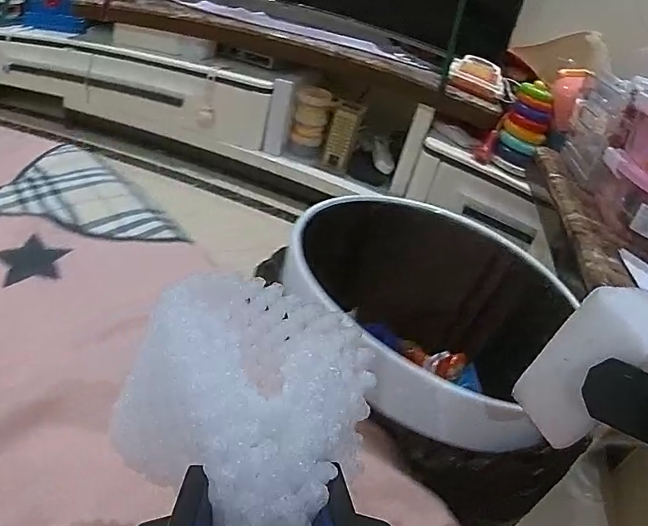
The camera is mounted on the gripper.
Between the surface at x=55, y=511 and the surface at x=344, y=50, how far is it? Answer in a sentence.
Answer: I'd say 1.296 m.
Based on this photo, what's the distance between the surface at x=641, y=317 and the surface at x=385, y=167? Tell me briefly.
Answer: 1.298 m
Determine whether the surface at x=55, y=511 or the surface at x=546, y=118 is closer to the camera. Answer in a sentence.
Answer: That's the surface at x=55, y=511.
So which is further, the surface at x=290, y=393 or the surface at x=641, y=317? Answer in a sentence.
Answer: It would be the surface at x=641, y=317.
I need to know if the surface at x=344, y=50 is closer than 0.84 m to the camera.
Answer: no
How far away from the viewer does the surface at x=385, y=167 sit? Answer in a sentence.
Answer: The surface at x=385, y=167 sits about 1.408 m away.
